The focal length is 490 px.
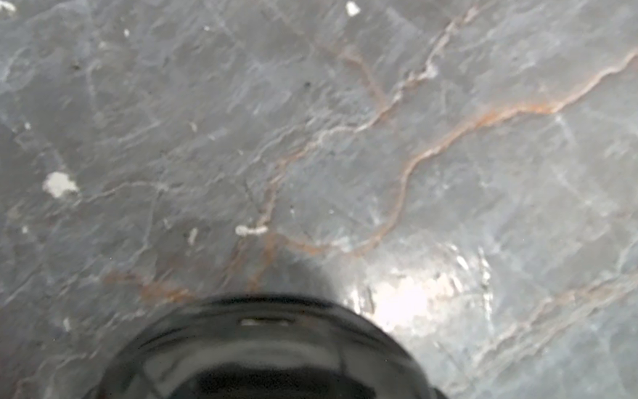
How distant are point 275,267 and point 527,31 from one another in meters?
0.076

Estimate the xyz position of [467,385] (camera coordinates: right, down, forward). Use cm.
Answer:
(3.1, 3.7, 11.7)

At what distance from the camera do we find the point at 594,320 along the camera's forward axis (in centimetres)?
12.3

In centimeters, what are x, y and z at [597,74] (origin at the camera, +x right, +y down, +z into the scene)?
(6.4, -2.8, 11.8)

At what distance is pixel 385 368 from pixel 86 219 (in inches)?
2.48

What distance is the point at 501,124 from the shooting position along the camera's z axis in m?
0.114

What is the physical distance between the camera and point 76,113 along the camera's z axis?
94 millimetres

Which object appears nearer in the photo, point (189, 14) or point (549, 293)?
point (189, 14)

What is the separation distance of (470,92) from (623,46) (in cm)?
3.9

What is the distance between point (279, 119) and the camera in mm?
103

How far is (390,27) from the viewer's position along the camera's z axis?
0.107m

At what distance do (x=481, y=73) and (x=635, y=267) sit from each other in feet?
0.181

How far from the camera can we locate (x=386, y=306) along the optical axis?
112mm

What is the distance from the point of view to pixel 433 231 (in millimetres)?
113

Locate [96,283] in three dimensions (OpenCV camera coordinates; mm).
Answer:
(-45, 16, 98)

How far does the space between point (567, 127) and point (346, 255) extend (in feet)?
0.191

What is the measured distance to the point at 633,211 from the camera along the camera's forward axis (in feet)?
0.403

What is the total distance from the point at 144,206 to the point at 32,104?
1.17 inches

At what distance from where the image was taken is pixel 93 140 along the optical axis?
0.095 meters

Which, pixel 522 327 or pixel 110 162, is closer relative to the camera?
pixel 110 162

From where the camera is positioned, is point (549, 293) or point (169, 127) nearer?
point (169, 127)
